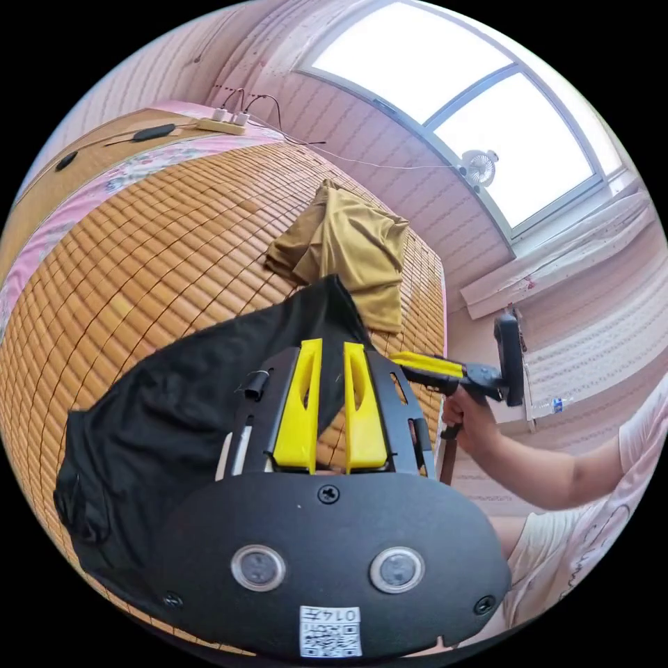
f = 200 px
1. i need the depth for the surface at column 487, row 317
121.3 cm
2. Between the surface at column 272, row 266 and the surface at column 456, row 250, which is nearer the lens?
the surface at column 272, row 266
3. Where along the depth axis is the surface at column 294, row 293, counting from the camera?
28.0 cm
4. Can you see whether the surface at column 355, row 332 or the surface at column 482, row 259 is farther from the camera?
the surface at column 482, row 259
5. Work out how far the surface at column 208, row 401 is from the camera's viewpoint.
18.0 cm
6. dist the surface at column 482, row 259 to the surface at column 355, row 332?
144.7 cm
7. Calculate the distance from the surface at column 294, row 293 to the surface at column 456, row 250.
141.9 cm
